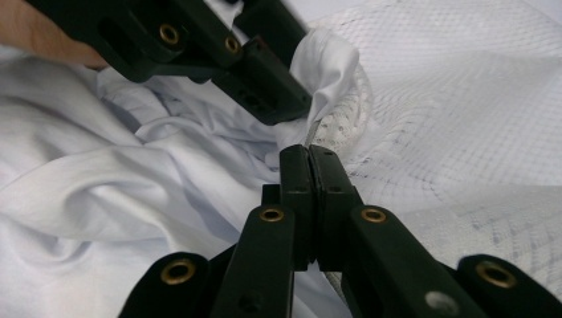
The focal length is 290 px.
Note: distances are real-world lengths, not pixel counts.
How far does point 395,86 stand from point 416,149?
0.055 meters

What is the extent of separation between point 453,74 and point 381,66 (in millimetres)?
57

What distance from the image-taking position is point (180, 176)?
0.170 metres

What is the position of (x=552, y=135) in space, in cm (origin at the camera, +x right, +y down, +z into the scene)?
(19.5, -1.6, 20.5)

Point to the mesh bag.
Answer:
(465,100)

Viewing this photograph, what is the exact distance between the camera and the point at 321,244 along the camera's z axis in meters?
0.079

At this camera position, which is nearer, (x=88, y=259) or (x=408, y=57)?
(x=88, y=259)

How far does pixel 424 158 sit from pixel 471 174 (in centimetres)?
3.2

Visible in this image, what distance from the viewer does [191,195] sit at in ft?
0.557

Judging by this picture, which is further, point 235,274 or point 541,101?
point 541,101

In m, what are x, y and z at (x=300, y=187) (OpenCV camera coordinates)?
(0.005, 0.008, 0.078)

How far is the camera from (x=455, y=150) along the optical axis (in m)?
0.204

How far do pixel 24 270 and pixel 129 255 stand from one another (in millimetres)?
53

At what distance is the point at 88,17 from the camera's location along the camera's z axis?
8.8 centimetres

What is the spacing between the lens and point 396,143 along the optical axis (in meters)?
0.206

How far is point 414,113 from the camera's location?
8.42 inches

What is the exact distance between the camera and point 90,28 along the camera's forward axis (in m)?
0.090

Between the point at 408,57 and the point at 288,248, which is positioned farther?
the point at 408,57
